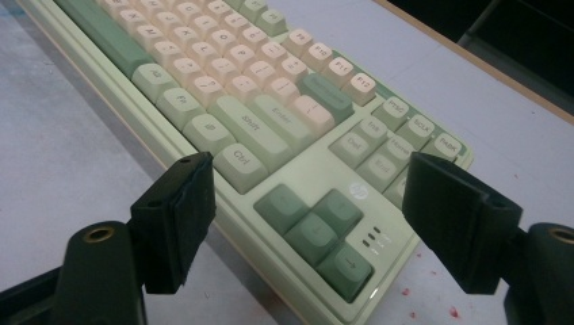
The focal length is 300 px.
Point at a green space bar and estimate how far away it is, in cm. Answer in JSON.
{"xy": [96, 23], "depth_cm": 17.3}
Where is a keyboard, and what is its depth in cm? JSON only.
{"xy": [218, 79], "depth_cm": 17.3}
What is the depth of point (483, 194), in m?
0.068
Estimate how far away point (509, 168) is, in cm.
24.8
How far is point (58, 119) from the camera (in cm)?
15.8
